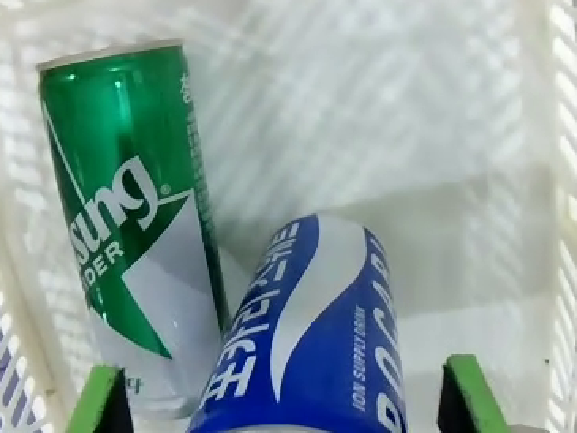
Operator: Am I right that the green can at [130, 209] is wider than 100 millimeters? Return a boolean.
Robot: False
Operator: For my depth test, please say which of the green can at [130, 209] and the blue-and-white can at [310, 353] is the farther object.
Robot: The green can is the more distant one.
